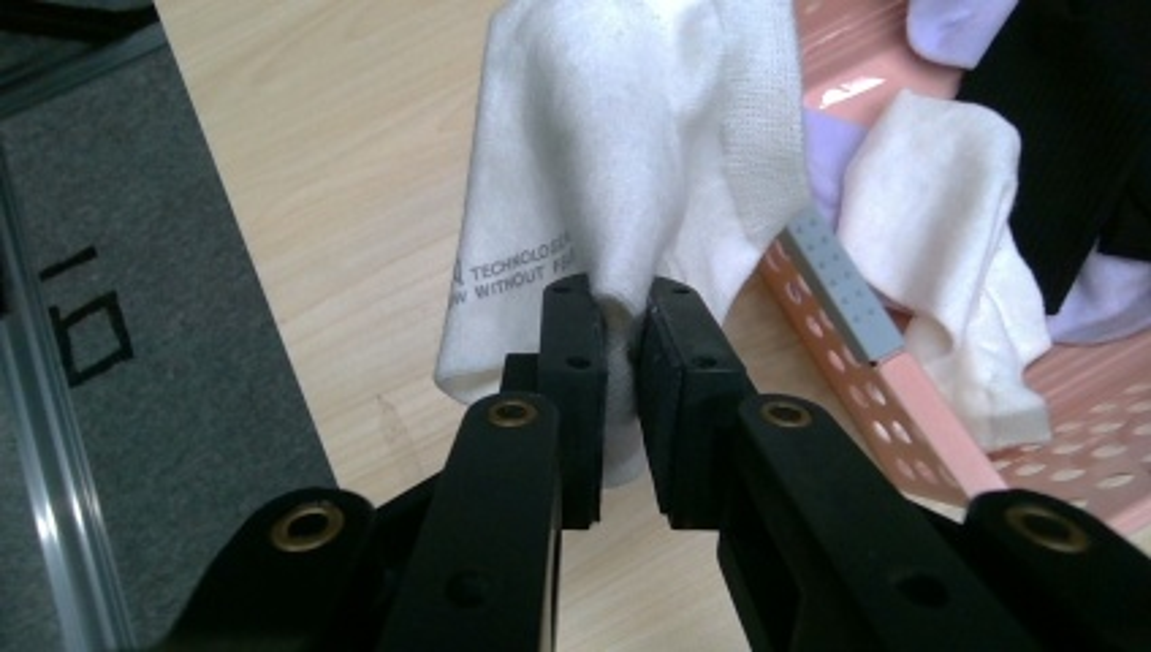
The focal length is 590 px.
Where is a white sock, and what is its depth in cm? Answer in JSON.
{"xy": [636, 183], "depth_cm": 9.8}
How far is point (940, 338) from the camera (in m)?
0.207
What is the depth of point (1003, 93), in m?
0.248
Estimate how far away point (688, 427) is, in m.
0.081
